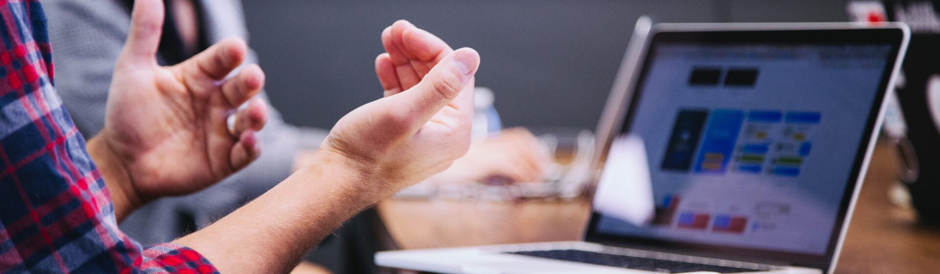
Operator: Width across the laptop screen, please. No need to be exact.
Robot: 28 cm
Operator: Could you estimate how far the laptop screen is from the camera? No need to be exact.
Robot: 103 cm
